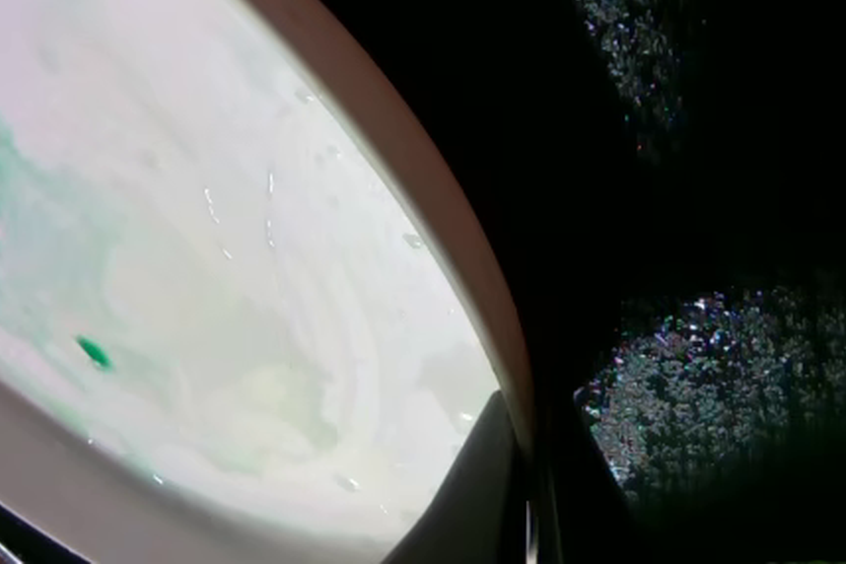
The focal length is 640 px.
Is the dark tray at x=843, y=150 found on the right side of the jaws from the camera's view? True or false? True
